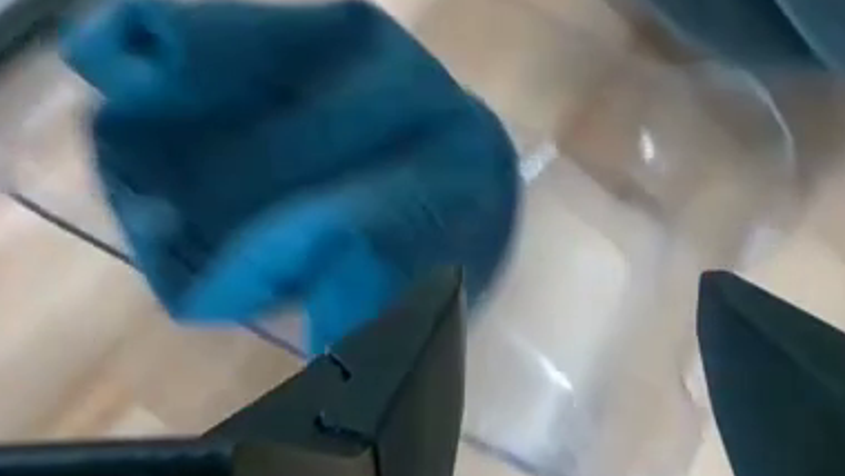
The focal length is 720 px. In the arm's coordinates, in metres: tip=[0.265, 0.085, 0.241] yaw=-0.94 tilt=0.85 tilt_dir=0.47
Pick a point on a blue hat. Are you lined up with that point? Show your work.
Blue hat: pixel (287, 179)
Spot straight below the gripper: (456, 463)
Error right in the image: about -0.073 m
Error up in the image: about 0.083 m
Image right, in the arm's axes = (cos(yaw), sin(yaw)) = (cos(-0.94), sin(-0.94)) = (0.590, -0.808)
Image up, in the arm's axes = (-sin(yaw), cos(yaw)) = (0.808, 0.590)
Move = error right * image right + error up * image up = -0.073 * (0.590, -0.808) + 0.083 * (0.808, 0.590) = (0.024, 0.108) m
Goal = tip + move = (0.265, 0.085) + (0.024, 0.108) = (0.289, 0.193) m
Length of the move = sqrt(0.024^2 + 0.108^2) = 0.111 m
Lined up (within 0.02 m)? 0.111 >= 0.02, so no
